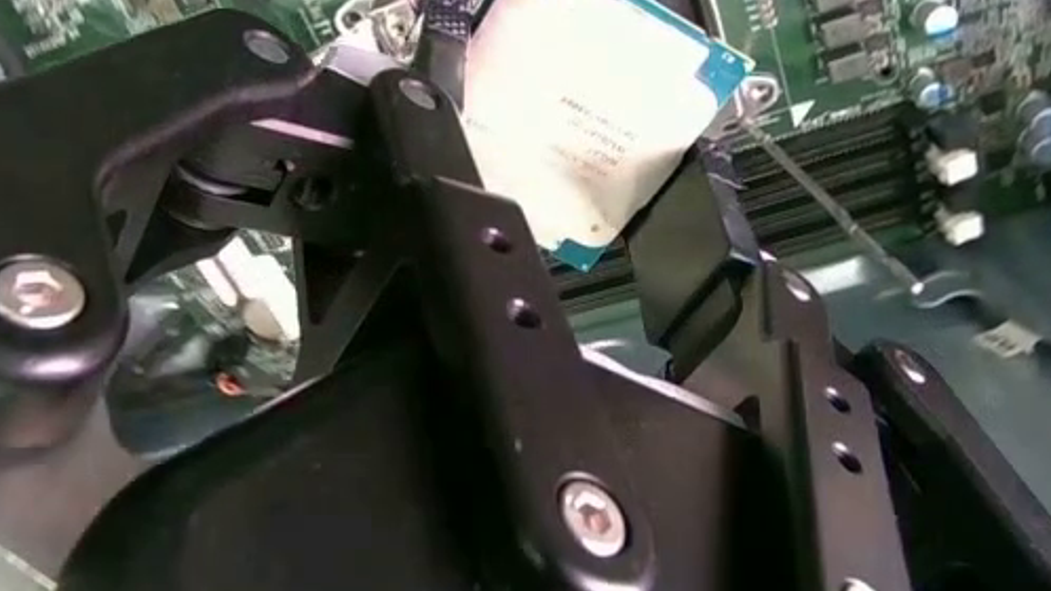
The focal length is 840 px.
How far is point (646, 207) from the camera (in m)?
0.156
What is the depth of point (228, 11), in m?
0.106
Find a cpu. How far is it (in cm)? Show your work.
Location: (602, 123)
Opposite edges: (466, 42), (672, 170)
Size in the image = √((672 − 466)² + (170 − 42)²) = 243 px
Real size ≈ 4.3 cm
Depth = focal length × real size ÷ size in the image = 840 × 4.3 ÷ 243 = 14.9 cm
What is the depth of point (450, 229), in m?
0.084
